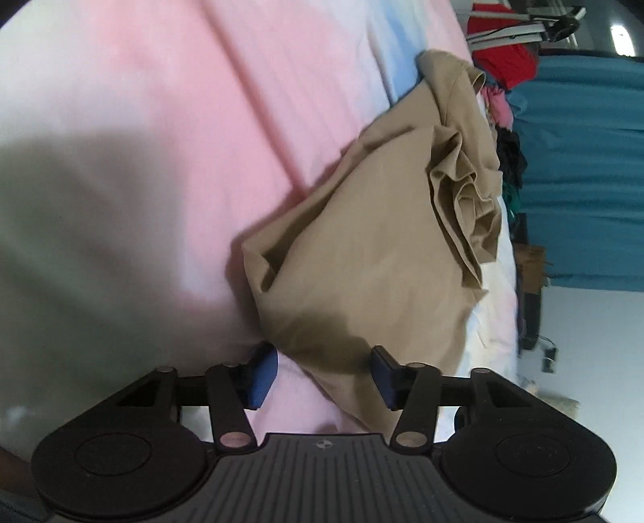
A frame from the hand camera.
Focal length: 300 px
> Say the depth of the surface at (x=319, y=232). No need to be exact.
Estimated at 14 cm.
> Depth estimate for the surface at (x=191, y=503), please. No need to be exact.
Somewhere near 4 cm.
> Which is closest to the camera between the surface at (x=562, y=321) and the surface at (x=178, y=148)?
The surface at (x=178, y=148), it seems.
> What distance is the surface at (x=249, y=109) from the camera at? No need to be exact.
It's 12 cm away.
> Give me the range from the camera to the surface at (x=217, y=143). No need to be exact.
I'd estimate 11 cm.
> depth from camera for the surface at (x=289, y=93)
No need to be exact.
Roughly 13 cm.
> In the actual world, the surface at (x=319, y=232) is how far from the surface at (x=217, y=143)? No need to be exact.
They're about 6 cm apart.
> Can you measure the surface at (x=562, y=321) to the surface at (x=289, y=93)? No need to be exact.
About 216 cm, straight-line.
